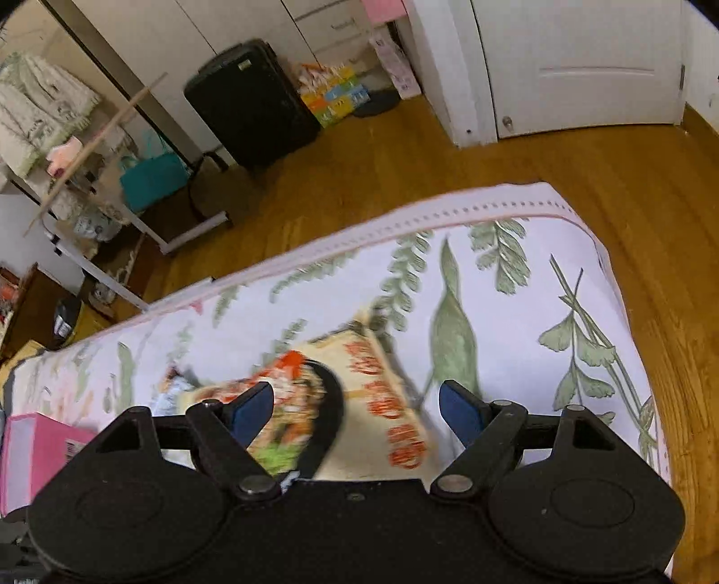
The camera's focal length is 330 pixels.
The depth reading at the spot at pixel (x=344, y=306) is 283mm.
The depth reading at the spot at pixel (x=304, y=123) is 1232mm.
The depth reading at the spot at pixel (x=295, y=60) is 1140mm.
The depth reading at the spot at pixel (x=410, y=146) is 1052mm.
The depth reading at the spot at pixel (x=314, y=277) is 315mm.
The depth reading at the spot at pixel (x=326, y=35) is 1055mm.
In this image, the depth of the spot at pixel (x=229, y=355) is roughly 313mm.
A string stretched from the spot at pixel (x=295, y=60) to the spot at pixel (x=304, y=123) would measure 322mm.
